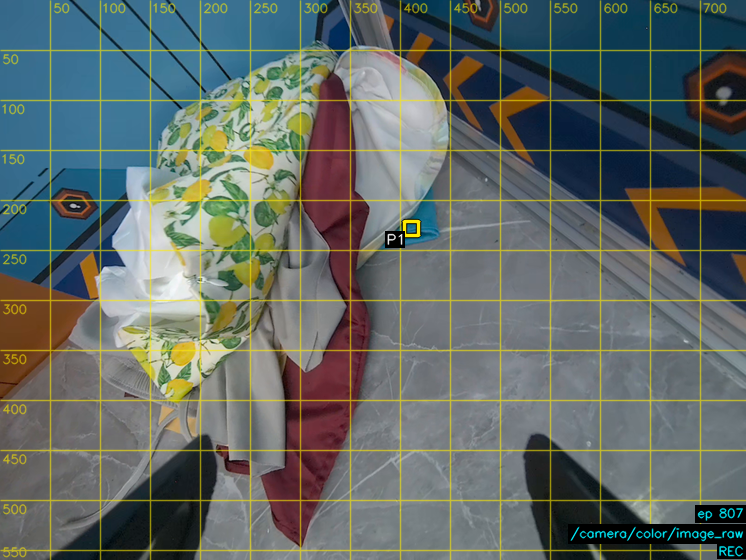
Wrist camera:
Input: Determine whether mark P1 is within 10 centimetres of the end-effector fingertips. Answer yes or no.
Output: no
